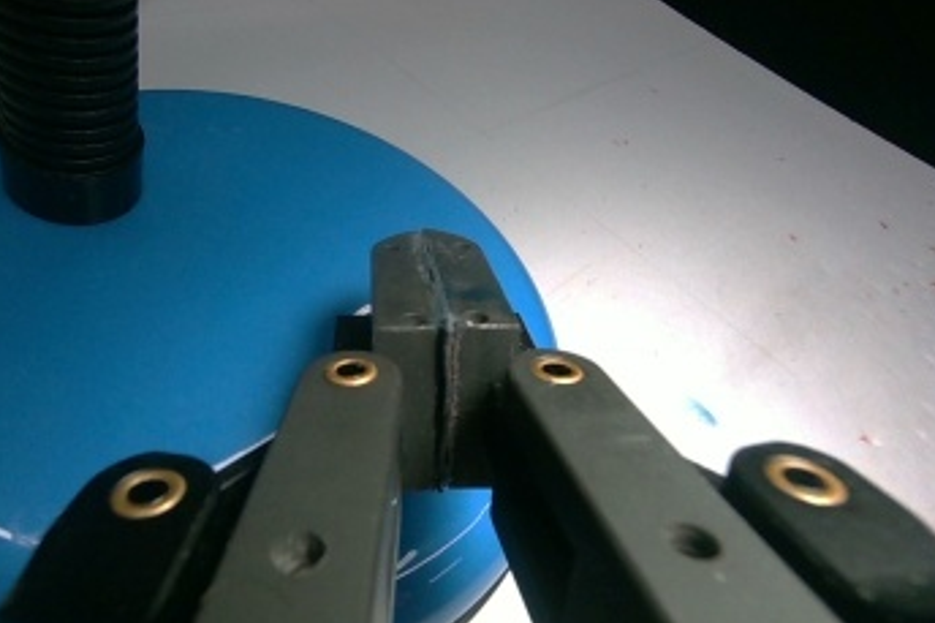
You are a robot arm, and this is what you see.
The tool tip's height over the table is 36 millimeters.
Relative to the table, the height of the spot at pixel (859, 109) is 0 millimeters.
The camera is 112 millimeters above the table.
